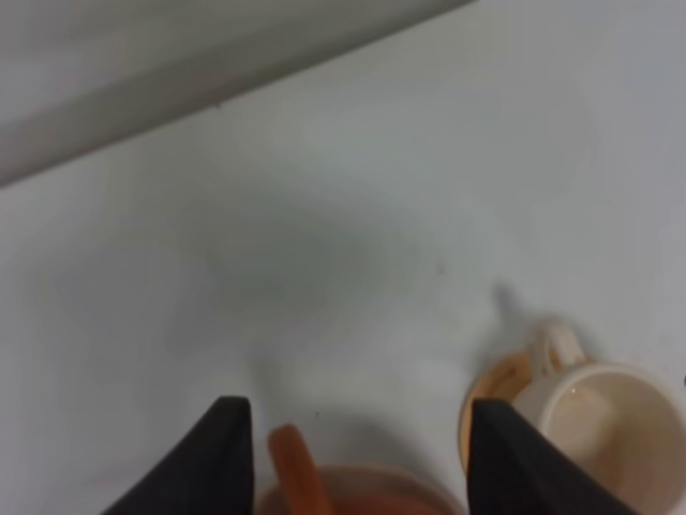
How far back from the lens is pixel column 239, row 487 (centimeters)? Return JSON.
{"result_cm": 10.9}
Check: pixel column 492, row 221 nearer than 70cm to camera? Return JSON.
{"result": true}
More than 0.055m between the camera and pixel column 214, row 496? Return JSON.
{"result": true}
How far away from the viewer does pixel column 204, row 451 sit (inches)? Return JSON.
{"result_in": 3.9}
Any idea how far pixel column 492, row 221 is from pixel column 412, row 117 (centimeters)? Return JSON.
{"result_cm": 6.1}
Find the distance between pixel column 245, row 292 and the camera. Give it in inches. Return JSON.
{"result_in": 10.2}
